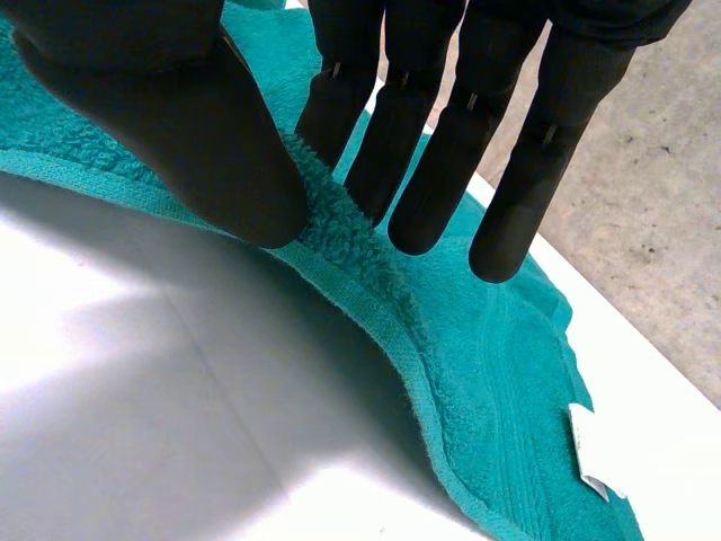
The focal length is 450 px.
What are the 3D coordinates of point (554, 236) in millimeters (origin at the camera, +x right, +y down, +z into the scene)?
(264, -41, 589)

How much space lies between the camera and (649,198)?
20.54 inches

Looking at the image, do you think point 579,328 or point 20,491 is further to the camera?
point 579,328

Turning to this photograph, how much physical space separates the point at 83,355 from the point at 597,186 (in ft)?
1.925

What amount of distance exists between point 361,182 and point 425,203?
20mm

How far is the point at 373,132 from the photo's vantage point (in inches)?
5.21

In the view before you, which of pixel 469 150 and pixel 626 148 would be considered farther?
pixel 626 148

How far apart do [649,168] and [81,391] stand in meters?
0.599

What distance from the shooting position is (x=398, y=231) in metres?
0.133

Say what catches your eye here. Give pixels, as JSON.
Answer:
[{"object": "towel", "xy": [496, 373]}]

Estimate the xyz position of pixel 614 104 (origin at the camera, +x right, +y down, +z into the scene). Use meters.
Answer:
(0.312, -0.196, 0.532)

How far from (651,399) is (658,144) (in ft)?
0.987

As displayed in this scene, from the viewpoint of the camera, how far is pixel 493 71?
0.116 meters

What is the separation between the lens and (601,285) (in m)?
0.563

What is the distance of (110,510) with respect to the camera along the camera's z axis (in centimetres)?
10.2

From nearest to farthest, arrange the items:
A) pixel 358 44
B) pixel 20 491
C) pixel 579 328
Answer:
pixel 20 491 → pixel 358 44 → pixel 579 328

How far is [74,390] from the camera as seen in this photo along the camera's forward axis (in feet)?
0.377

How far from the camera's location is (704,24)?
0.476m
